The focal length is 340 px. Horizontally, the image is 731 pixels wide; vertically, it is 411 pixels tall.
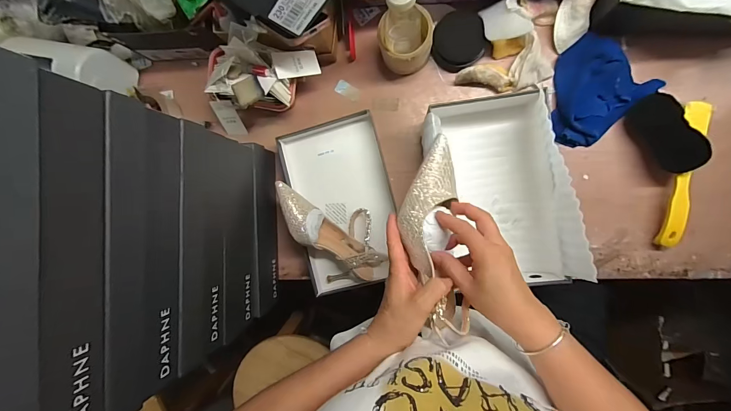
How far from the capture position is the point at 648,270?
56.6 centimetres

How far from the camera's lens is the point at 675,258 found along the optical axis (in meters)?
0.559

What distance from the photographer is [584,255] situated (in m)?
0.436

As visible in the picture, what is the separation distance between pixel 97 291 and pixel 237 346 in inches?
39.35

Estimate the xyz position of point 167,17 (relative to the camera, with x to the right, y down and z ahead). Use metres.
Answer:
(-0.335, -0.319, 0.575)

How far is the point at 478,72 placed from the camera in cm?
57.8

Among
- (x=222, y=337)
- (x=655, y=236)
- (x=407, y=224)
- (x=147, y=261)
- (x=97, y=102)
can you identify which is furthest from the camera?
(x=655, y=236)

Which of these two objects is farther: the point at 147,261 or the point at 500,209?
the point at 500,209

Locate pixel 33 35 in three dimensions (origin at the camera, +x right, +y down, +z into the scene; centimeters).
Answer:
(-63.8, -32.8, 65.3)

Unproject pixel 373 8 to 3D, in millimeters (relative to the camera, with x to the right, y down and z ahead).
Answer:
(14, -364, 629)

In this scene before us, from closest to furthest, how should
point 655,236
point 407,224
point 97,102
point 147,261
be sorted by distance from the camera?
1. point 97,102
2. point 147,261
3. point 407,224
4. point 655,236

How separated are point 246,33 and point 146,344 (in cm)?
46.4

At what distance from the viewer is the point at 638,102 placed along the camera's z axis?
55.2 cm

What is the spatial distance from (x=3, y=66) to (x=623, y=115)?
755 millimetres

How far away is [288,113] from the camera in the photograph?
2.187 feet

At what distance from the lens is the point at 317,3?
0.448m

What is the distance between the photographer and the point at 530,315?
342mm

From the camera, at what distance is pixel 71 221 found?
26.3 cm

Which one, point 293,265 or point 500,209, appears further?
point 293,265

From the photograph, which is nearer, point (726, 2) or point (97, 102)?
point (97, 102)

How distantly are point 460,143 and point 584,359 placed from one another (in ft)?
1.235

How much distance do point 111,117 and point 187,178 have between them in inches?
4.47

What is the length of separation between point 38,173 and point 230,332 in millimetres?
351
